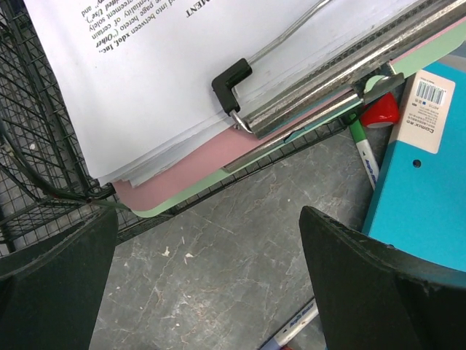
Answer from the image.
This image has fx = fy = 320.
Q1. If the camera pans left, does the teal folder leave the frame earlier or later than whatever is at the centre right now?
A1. earlier

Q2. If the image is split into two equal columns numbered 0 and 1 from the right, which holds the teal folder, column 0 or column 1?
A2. column 0

